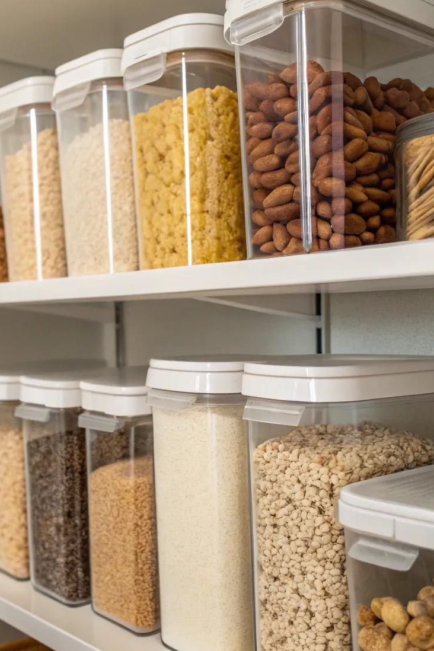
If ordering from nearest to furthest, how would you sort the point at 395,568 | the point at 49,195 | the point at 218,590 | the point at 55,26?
the point at 395,568
the point at 218,590
the point at 49,195
the point at 55,26

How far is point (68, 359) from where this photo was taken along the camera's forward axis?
4.57 ft

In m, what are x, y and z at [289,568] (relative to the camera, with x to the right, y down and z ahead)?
(0.06, 0.21, 0.69)

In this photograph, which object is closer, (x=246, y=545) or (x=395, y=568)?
(x=395, y=568)

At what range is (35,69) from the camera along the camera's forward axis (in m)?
1.49

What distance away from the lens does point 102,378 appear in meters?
0.99

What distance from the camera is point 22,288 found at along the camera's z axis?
0.97 m

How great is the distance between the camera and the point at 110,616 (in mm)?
921

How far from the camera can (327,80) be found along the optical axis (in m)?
0.64

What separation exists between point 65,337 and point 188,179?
2.78 ft

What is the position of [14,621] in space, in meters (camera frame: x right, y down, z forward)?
(-0.25, 0.37, 0.98)

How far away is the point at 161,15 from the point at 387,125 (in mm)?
603

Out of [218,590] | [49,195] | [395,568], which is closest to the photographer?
[395,568]

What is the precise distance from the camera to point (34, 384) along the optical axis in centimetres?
102

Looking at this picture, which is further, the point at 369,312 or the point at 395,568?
the point at 369,312

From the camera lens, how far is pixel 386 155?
676mm

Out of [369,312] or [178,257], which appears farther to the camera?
[369,312]

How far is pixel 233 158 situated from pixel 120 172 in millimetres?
169

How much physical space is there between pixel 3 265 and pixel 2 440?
0.25 m

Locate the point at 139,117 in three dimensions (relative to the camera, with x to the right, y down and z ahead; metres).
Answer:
(-0.08, -0.22, 0.84)

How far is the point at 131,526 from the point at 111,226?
338mm

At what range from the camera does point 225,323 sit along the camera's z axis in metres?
1.29

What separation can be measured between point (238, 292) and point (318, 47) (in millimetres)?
267
